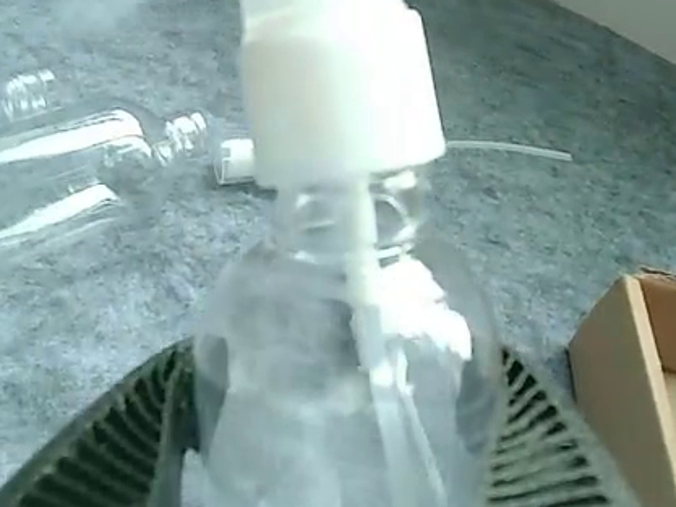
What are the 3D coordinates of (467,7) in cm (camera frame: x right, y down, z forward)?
(7.3, -13.8, 40.5)

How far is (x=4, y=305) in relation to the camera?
215mm

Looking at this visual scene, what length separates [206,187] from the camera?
0.267 meters

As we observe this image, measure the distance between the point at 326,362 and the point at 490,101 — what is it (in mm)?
278

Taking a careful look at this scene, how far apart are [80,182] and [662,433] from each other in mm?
197

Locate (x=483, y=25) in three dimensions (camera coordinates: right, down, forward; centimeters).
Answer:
(8.0, -12.5, 39.8)

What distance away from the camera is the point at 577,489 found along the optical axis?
9.1 cm

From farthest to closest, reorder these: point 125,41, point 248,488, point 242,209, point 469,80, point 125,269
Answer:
point 469,80 → point 125,41 → point 242,209 → point 125,269 → point 248,488

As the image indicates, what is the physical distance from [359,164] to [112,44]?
25.1 cm

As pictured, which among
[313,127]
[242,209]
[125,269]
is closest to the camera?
[313,127]

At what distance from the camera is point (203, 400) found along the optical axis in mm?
111

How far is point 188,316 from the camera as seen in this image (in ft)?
0.755

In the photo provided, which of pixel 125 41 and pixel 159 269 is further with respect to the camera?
pixel 125 41

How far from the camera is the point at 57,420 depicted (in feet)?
0.651

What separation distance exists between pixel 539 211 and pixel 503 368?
0.210 metres

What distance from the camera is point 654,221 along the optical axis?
325mm

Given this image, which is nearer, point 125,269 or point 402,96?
point 402,96

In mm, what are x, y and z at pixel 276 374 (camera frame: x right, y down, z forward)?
(-9, 17, 102)

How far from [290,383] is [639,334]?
151 mm

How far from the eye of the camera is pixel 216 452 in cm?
11.0

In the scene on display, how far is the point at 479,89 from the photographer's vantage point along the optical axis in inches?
14.00

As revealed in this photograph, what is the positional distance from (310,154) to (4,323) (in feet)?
0.521
